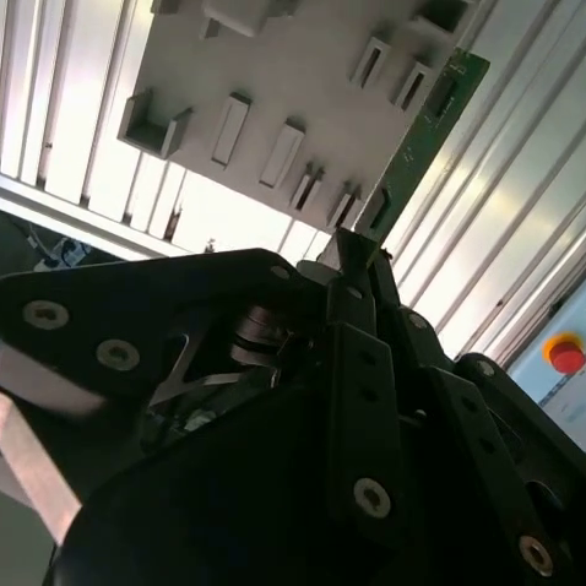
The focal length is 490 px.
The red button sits 44 cm from the camera.
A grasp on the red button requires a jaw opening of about 3 cm.
